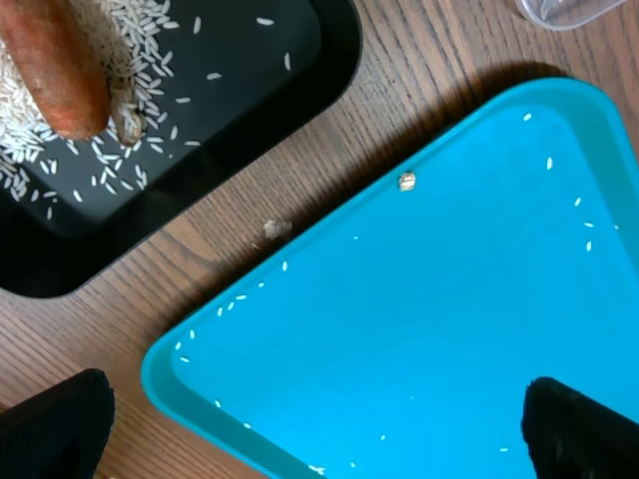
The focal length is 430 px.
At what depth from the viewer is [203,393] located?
28.6cm

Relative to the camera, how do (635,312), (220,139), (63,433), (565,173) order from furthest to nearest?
1. (635,312)
2. (565,173)
3. (220,139)
4. (63,433)

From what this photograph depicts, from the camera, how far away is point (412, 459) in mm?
350

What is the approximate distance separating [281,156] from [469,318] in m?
0.16

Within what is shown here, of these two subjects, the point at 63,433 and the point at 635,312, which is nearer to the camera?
the point at 63,433

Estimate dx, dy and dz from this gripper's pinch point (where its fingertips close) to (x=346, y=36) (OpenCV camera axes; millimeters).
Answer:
(12, -113, 72)

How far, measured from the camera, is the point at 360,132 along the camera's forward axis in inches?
8.38

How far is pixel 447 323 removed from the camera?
0.910 feet

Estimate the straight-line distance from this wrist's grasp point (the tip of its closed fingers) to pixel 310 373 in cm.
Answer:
19.9

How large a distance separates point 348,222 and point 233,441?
0.595 feet

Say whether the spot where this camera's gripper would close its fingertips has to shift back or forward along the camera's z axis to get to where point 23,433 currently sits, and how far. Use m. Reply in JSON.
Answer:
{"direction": "back", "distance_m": 0.028}

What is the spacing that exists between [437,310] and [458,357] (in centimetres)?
4.8

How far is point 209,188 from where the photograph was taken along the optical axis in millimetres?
186

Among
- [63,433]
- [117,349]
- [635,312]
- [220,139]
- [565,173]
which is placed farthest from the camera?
[635,312]

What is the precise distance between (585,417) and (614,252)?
0.23 meters

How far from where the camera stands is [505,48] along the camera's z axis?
200 millimetres

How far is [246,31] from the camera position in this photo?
18.1 cm

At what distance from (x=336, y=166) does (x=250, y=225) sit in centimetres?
5.5

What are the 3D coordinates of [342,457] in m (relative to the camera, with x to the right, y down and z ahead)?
(0.018, 0.172, 0.339)

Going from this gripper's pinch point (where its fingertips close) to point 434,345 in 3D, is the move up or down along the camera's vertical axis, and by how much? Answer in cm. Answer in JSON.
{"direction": "down", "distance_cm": 3.6}

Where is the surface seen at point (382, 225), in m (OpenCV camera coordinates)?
(0.034, -0.008, 0.235)

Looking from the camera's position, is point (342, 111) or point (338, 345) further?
point (338, 345)

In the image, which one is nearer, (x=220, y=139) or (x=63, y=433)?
(x=63, y=433)

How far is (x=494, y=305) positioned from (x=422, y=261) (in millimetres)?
64

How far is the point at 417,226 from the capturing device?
238 millimetres

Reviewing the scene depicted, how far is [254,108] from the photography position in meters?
0.20

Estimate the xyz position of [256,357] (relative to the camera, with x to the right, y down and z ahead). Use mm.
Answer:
(-40, 75, 274)
